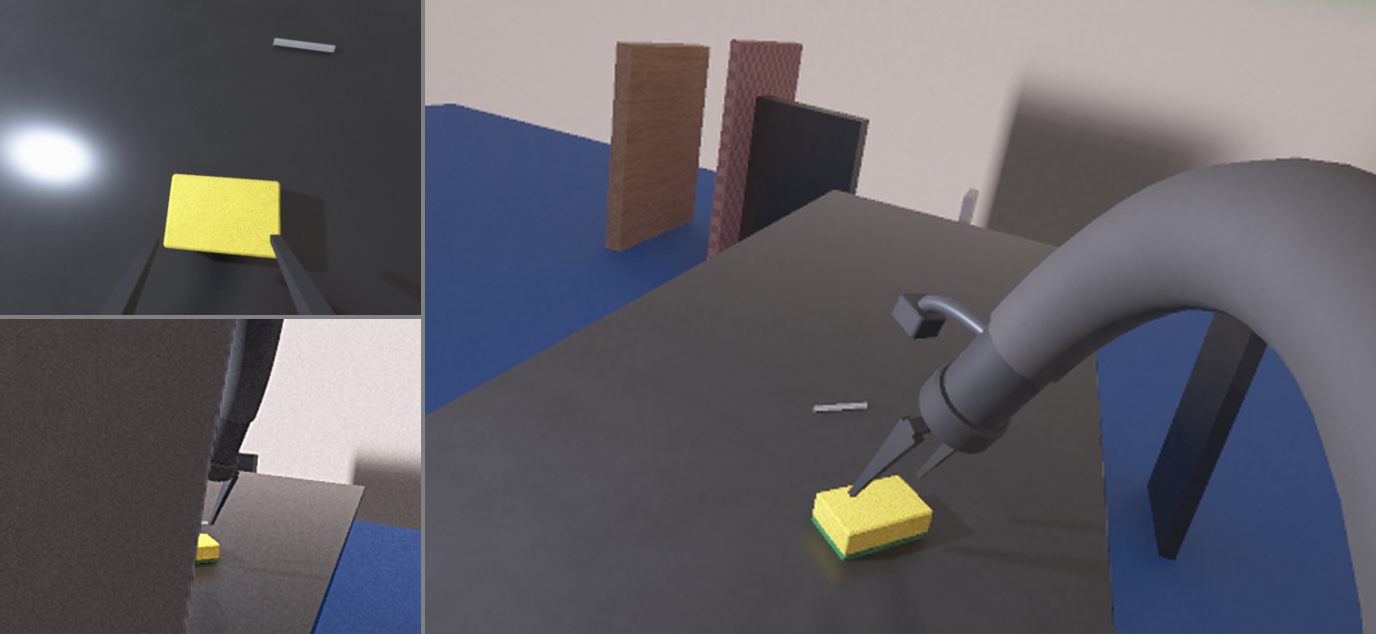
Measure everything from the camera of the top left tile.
The lateral correction needed for the driver bit is to the right.
In the gripper's frame, the driver bit sits relative to its pointing line, up or down, at 7 inches up.
The fingertips would come level with the driver bit after a forward move of 6 inches.
